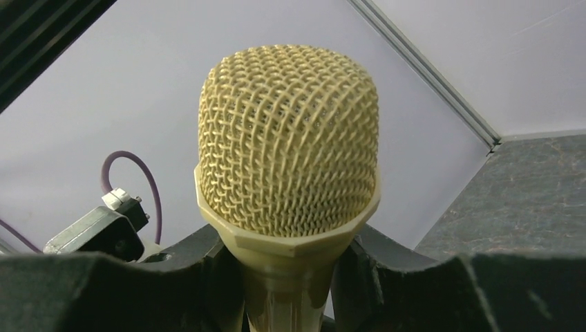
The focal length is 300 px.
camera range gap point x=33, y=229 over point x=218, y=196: 582 mm
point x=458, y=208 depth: 706 mm
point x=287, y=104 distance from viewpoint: 65 mm
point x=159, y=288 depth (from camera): 47 mm
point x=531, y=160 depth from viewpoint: 632 mm
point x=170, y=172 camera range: 696 mm
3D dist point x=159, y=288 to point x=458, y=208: 784 mm
